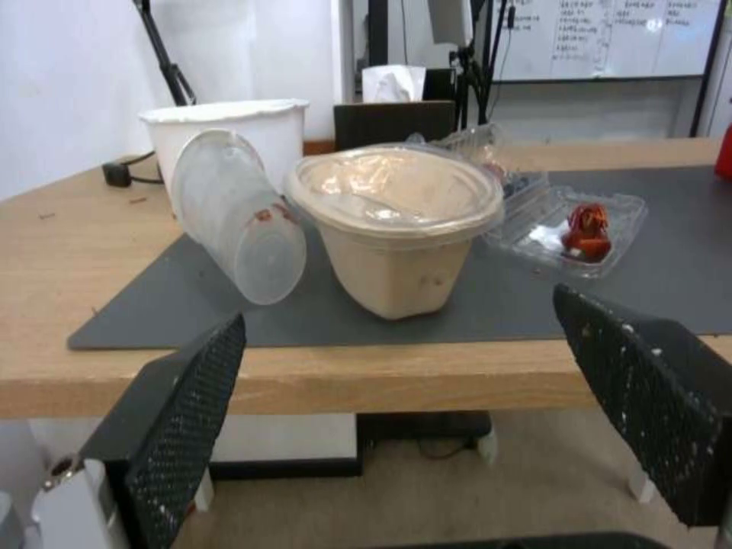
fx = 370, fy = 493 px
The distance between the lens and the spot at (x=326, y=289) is 12.8 inches.
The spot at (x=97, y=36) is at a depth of 29.8 inches.
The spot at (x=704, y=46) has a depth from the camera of 91.7 inches.
